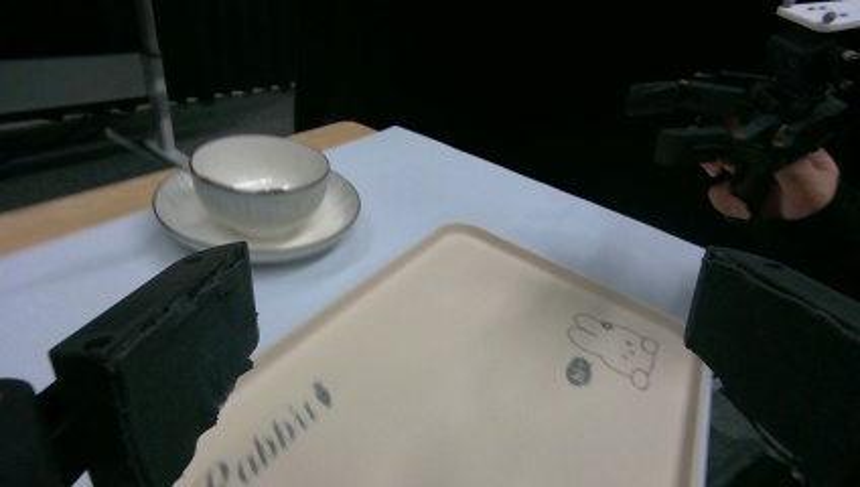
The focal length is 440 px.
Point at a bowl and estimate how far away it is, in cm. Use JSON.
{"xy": [258, 173], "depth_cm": 42.4}
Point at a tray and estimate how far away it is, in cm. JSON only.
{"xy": [481, 374], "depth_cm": 32.1}
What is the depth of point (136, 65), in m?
1.598
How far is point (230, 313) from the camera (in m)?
0.080
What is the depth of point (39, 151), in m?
1.666
